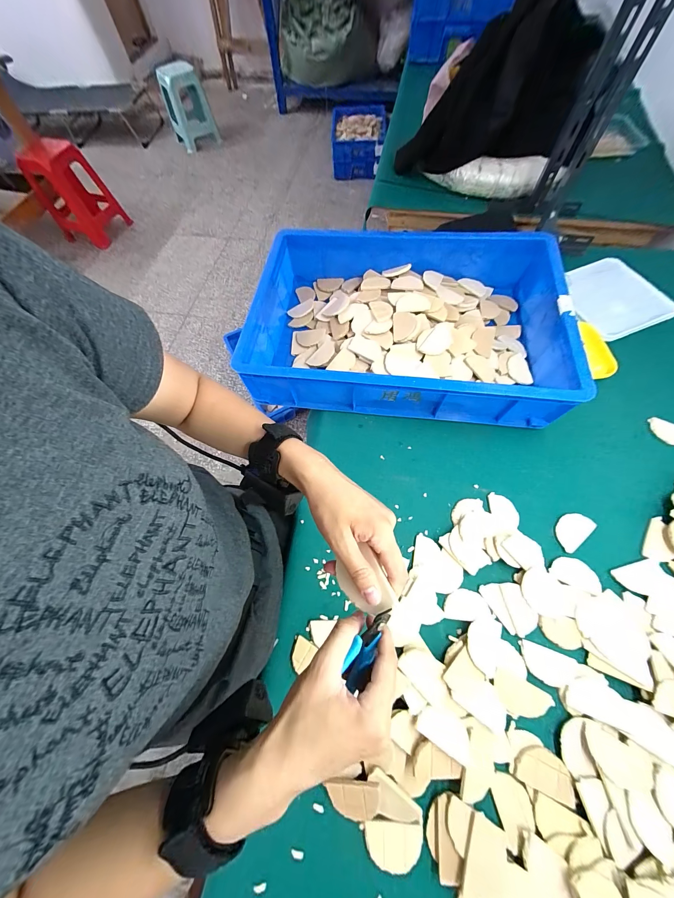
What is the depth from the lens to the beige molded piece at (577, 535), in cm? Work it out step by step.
Opposite edges: (591, 519), (563, 549)
True size across the line of sight ≈ 6.9 cm
Apparent size = √((591 - 563)² + (549 - 519)²) = 41 px
Focal length ≈ 290 px
Depth = focal length · true size / apparent size = 290 · 6.9 / 41 = 48.8 cm
